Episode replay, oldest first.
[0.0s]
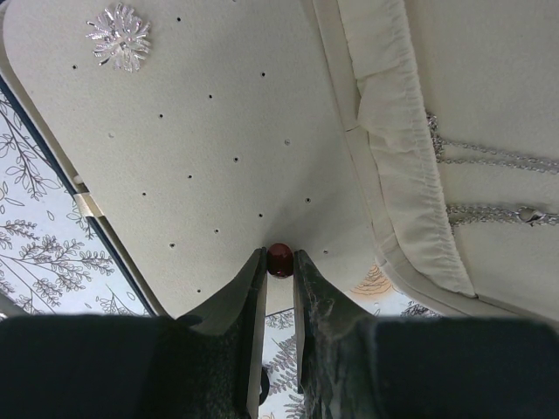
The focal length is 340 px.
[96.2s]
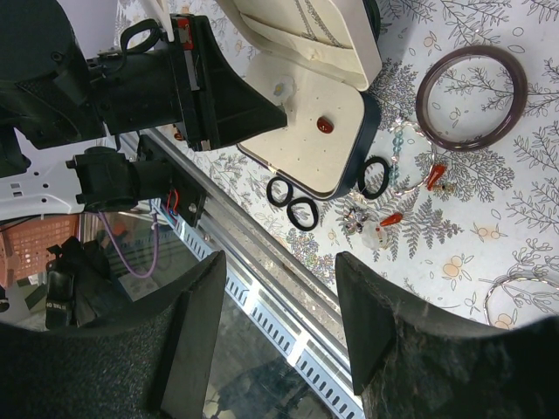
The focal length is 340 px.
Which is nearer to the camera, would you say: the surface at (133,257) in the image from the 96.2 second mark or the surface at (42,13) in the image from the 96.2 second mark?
It looks like the surface at (42,13) in the image from the 96.2 second mark is nearer.
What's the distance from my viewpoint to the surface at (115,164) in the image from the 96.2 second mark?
The surface at (115,164) in the image from the 96.2 second mark sits about 47.4 cm away.
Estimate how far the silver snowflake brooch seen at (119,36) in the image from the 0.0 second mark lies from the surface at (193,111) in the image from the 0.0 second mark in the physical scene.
Around 3.3 cm.
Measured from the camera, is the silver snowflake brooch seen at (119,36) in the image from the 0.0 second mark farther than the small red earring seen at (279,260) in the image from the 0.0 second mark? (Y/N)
N
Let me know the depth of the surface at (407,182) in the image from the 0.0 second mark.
The surface at (407,182) in the image from the 0.0 second mark sits about 12.7 cm away.
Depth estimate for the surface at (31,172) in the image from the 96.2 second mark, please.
The surface at (31,172) in the image from the 96.2 second mark sits about 40.8 cm away.
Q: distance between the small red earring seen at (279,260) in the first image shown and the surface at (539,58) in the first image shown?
Approximately 10.4 cm.
